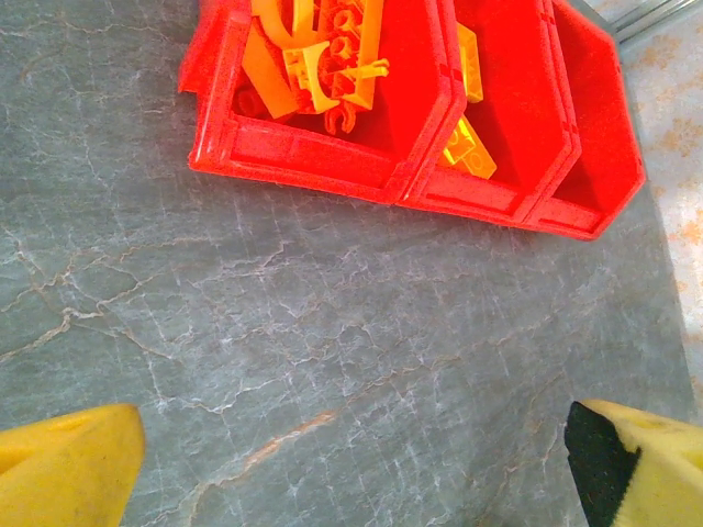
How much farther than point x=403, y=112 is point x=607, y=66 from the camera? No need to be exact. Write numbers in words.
One hundred forty millimetres
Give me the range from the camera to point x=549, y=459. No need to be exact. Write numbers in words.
Three hundred thirty-five millimetres
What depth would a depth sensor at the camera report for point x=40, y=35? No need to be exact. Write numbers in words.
One hundred ninety millimetres
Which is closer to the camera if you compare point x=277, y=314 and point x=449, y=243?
Point x=277, y=314
